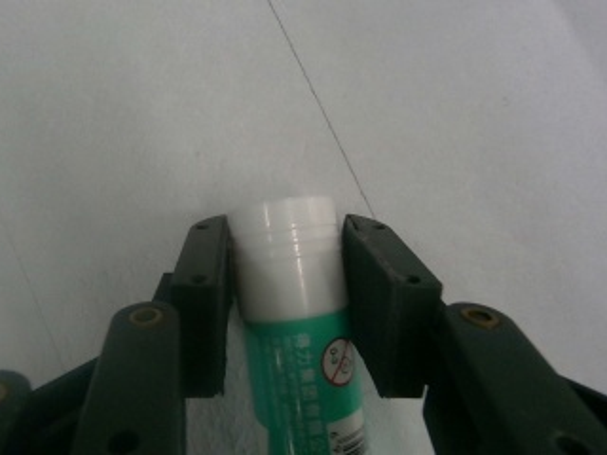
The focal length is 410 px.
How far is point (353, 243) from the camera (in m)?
0.08
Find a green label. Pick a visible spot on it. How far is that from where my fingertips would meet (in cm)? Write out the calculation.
Where the fingertips would meet: at (282, 251), depth ≈ 11.2 cm
Green label: at (304, 382), depth ≈ 7.6 cm
Ahead = object depth - fingertip depth = 7.6 - 11.2 = -3.6 cm
Right of the fingertips ≈ 0.1 cm
Down from the fingertips ≈ 2.2 cm
Straight-line distance = √(ahead² + right² + down²) = √((-3.6)² + 0.1² + 2.2²) = 4.2 cm
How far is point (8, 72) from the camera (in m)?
0.11
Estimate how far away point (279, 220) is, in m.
0.08
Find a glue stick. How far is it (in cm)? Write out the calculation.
Location: (285, 232)
Opposite edges: (245, 337), (348, 323)
Span in pixels = √((348 - 245)² + (337 - 323)²) = 104 px
Physical span ≈ 2.1 cm
Distance from the camera = focal length · physical span / span in pixels = 410 · 2.1 / 104 = 8.3 cm
